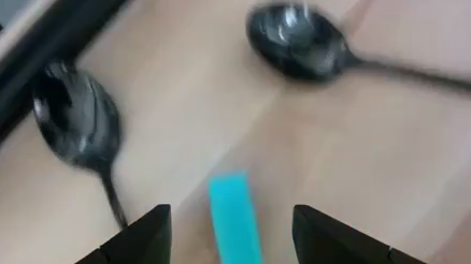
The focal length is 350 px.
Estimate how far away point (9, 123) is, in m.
0.179
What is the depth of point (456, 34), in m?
0.170
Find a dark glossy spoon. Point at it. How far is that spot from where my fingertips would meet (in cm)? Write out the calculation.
Where the fingertips would meet: pixel (232, 221), depth ≈ 11.0 cm
Dark glossy spoon: pixel (75, 112), depth ≈ 16.1 cm
Ahead = object depth − fingertip depth = 16.1 − 11.0 = 5.1 cm
Right of the fingertips ≈ -6.8 cm
Down from the fingertips ≈ -4.1 cm
Distance = √(ahead² + right² + down²) = √(5.1² + (-6.8)² + (-4.1)²) = 9.4 cm
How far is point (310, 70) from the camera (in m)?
0.161
